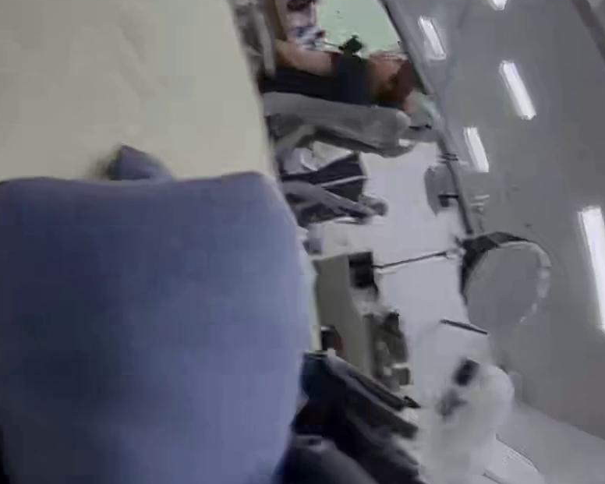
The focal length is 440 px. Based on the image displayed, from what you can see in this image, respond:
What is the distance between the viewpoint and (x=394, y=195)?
26.946 ft

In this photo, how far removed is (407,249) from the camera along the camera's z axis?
8118mm

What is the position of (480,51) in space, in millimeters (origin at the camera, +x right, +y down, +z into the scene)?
(3353, -3199, 7225)

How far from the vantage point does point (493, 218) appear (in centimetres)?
829.4

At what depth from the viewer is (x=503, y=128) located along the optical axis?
7509 mm

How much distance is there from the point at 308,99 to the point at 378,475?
1423mm

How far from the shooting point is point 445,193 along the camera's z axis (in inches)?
339.53

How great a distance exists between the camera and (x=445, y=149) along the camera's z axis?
8.82 m

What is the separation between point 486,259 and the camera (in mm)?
3462

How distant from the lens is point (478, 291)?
3.54 metres

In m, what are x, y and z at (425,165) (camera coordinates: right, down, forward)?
(2.447, -1.428, 8.585)

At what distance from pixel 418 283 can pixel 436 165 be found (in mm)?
2323

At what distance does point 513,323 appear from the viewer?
3813mm

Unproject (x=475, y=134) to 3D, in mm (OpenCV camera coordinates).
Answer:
(3352, -1919, 8064)
